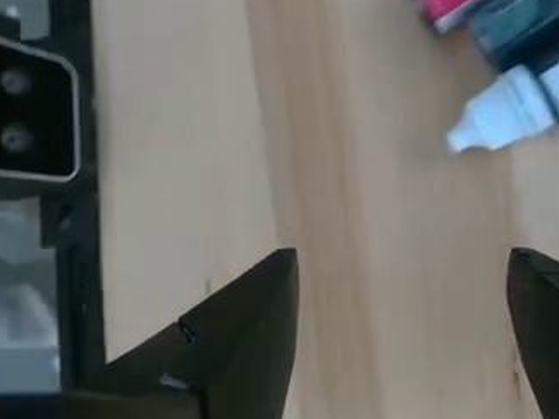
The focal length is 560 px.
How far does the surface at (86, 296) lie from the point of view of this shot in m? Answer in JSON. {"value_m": 0.206}
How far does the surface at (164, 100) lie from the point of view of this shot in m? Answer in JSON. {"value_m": 0.197}
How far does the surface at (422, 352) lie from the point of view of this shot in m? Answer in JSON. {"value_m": 0.150}
